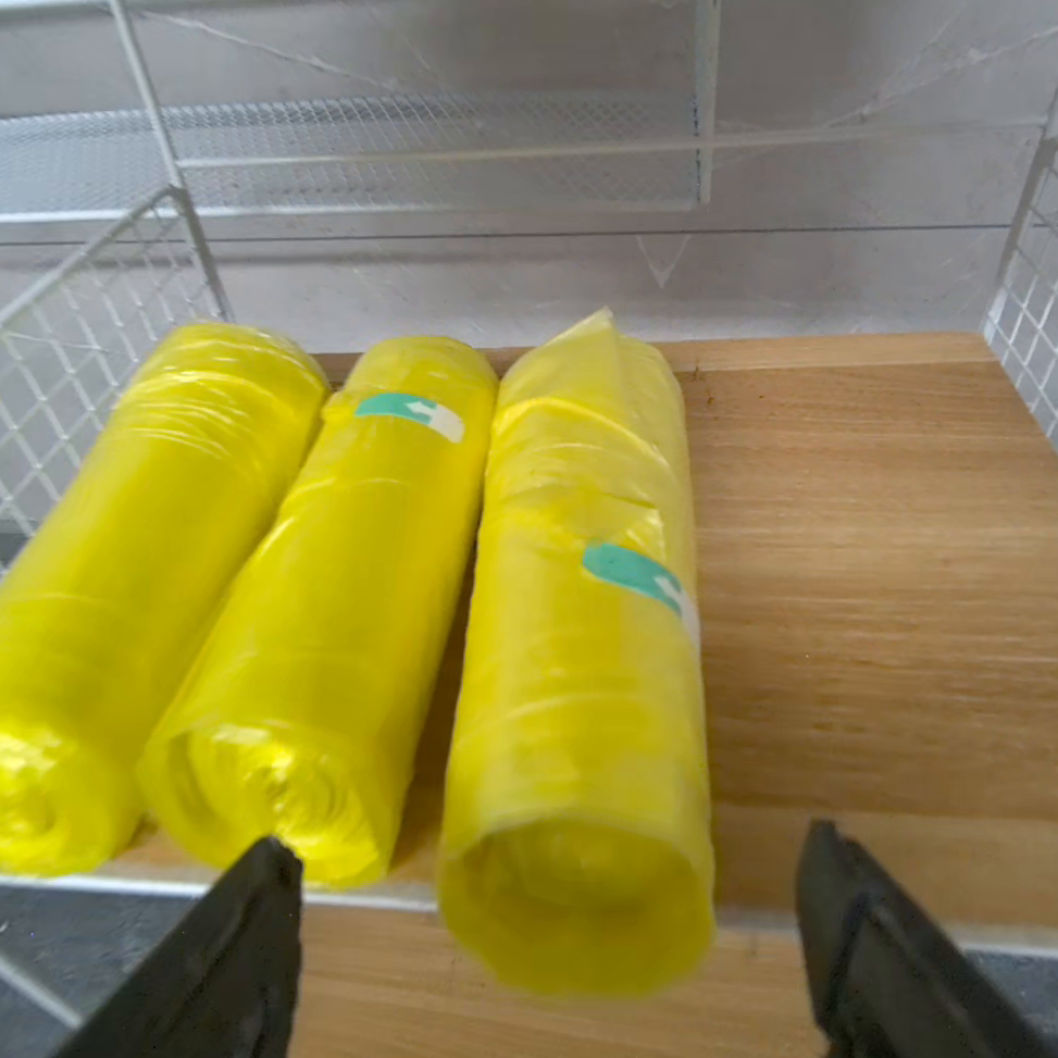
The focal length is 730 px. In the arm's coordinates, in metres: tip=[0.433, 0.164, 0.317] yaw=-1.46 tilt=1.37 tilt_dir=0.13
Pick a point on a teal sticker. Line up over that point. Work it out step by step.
Teal sticker: pixel (424, 411)
Spot straight below the gripper: (578, 955)
Gap right in the image: about -0.039 m
Gap up in the image: about 0.112 m
Image right, in the arm's axes = (cos(yaw), sin(yaw)) = (cos(-1.46), sin(-1.46)) = (0.111, -0.994)
Image up, in the arm's axes = (-sin(yaw), cos(yaw)) = (0.994, 0.111)
Move = gap right * image right + gap up * image up = -0.039 * (0.111, -0.994) + 0.112 * (0.994, 0.111) = (0.107, 0.051) m
New position = tip + move = (0.433, 0.164) + (0.107, 0.051) = (0.540, 0.215) m
Length of the move = sqrt(0.107^2 + 0.051^2) = 0.119 m
Lined up before the move (within 0.02 m)? 0.119 >= 0.02, so no
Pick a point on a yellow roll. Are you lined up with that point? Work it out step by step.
Yellow roll: pixel (11, 751)
Spot straight below the gripper: (578, 955)
Gap right in the image: about -0.098 m
Gap up in the image: about 0.025 m
Image right, in the arm's axes = (cos(yaw), sin(yaw)) = (cos(-1.46), sin(-1.46)) = (0.111, -0.994)
Image up, in the arm's axes = (-sin(yaw), cos(yaw)) = (0.994, 0.111)
Move = gap right * image right + gap up * image up = -0.098 * (0.111, -0.994) + 0.025 * (0.994, 0.111) = (0.014, 0.100) m
New position = tip + move = (0.433, 0.164) + (0.014, 0.100) = (0.447, 0.264) m
Length of the move = sqrt(0.014^2 + 0.100^2) = 0.101 m
Lined up (within 0.02 m)? 0.101 >= 0.02, so no
